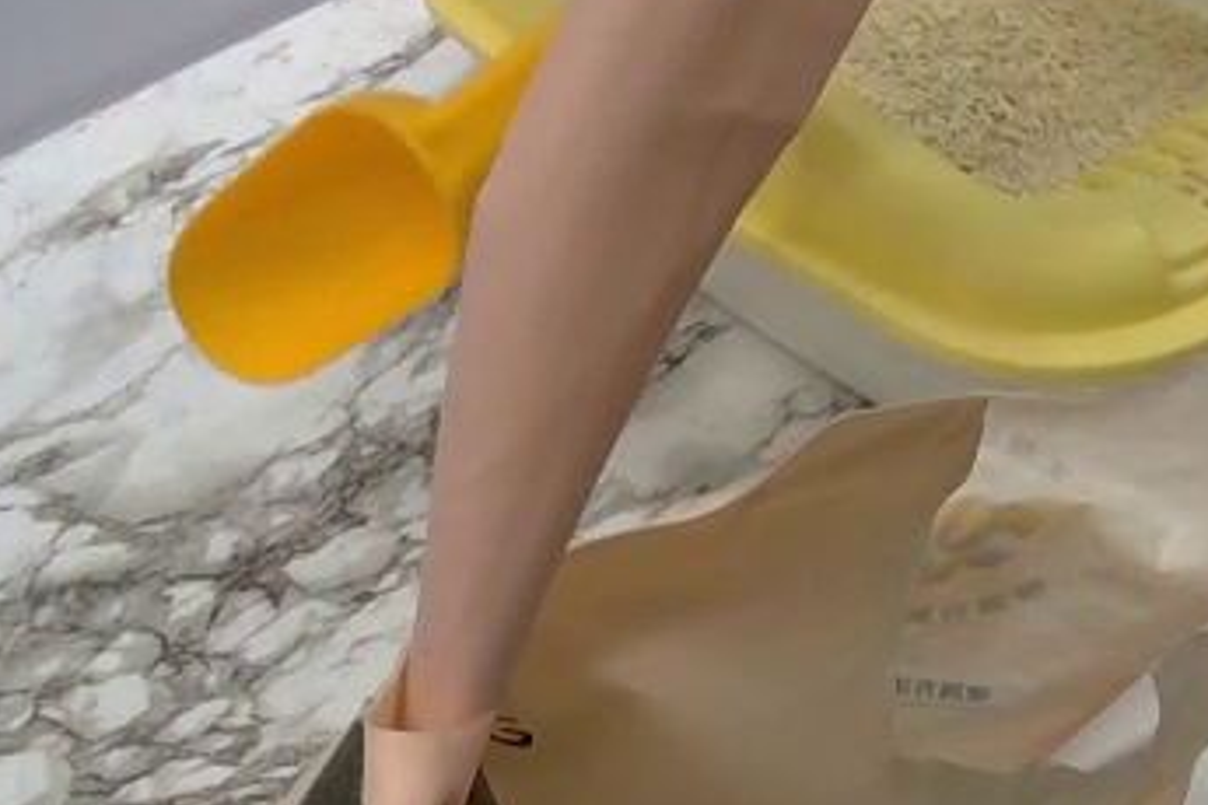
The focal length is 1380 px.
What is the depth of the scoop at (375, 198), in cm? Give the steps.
Actual span ≈ 5.8 cm
Edge pixels: (319, 113), (437, 291)
Span in pixels = √((437 - 319)² + (291 - 113)²) = 214 px
Distance from the camera = focal length · actual span / span in pixels = 1380 · 5.8 / 214 = 37.4 cm
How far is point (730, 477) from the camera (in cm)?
46.9
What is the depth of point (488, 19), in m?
0.498
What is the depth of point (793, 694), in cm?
14.7
